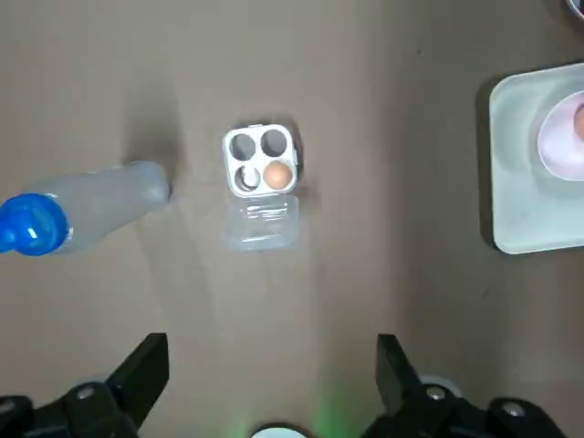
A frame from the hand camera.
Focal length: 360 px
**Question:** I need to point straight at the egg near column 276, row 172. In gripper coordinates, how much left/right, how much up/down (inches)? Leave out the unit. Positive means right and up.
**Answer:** -0.9, 3.1

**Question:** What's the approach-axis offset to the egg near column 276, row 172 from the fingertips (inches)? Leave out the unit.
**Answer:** 14.6

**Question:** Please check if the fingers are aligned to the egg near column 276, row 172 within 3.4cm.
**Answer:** Nope

